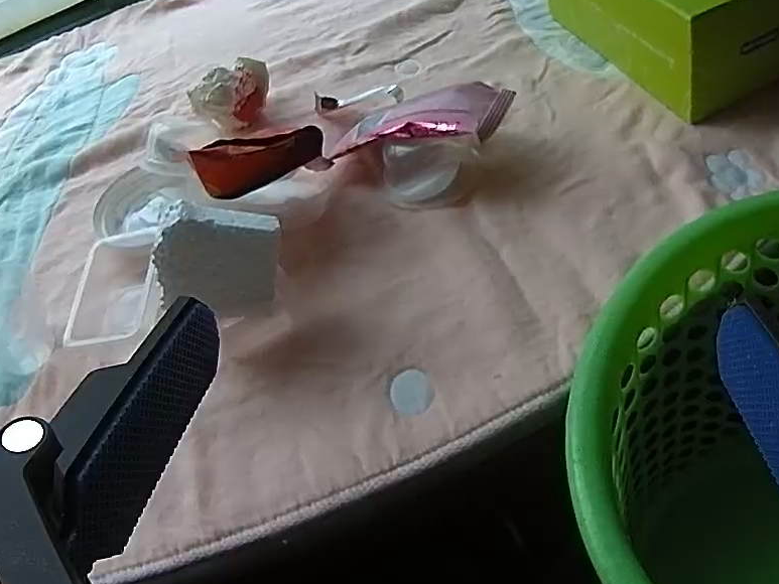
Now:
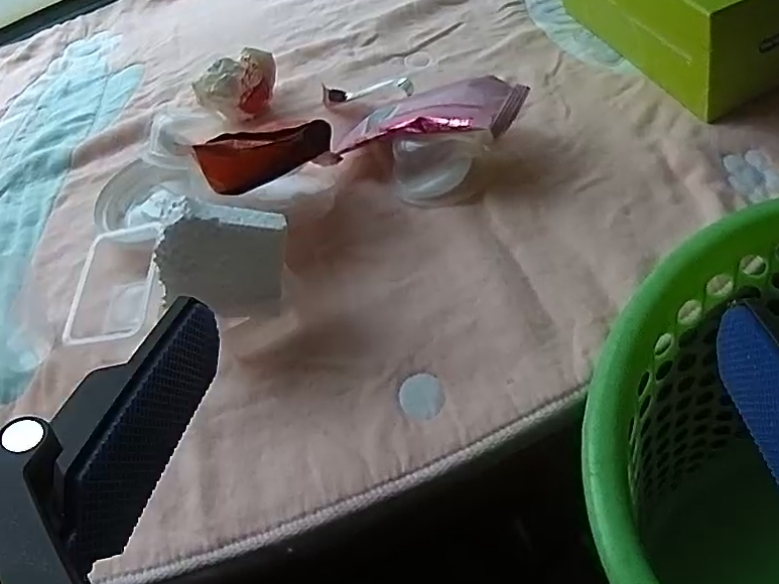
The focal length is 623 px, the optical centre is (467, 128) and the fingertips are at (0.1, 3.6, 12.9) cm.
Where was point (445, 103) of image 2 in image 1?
[434, 108]
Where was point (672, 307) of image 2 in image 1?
[654, 302]
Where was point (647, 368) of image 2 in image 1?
[630, 361]
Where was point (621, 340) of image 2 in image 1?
[602, 334]
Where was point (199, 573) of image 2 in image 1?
[196, 566]
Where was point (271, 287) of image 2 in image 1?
[265, 289]
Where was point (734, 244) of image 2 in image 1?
[715, 240]
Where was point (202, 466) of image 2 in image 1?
[198, 465]
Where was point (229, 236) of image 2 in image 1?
[225, 238]
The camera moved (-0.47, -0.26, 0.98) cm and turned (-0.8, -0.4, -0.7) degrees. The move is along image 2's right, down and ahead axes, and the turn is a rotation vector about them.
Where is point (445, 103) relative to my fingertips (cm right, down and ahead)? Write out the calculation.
Same point in image 1: (434, 108)
Lens distortion: small
Without the rotation = (434, 108) rotated by (0.8, 0.4, 0.7) degrees = (439, 99)
Parallax in x = 439 - 445 = -6 px, too small to triangulate
Estimated depth ≈ 36.9 cm
Right of the camera = (x - centre x) × depth / focal length = (445 - 467) × 36.9 / 623 = -1.3 cm
Down from the camera = (y - centre y) × depth / focal length = (103 - 128) × 36.9 / 623 = -1.5 cm
Offset = (right, down, depth) - fingertips = (-1.3, -1.5, 36.9) - (0.1, 3.6, 12.9) = (-1.4, -5.1, 24.0) cm
Between the fingers? no
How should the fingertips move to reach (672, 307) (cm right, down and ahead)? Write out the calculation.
Same point in image 1: (654, 302)
Lens distortion: too large to triangulate
Estimated depth ≈ 25.9 cm
Right of the camera ≈ 9.1 cm
Down from the camera ≈ 8.0 cm
Offset = (right, down, depth) - fingertips = (9.1, 8.0, 25.9) - (0.1, 3.6, 12.9) = (9.0, 4.4, 13.0) cm
Between the fingers? no
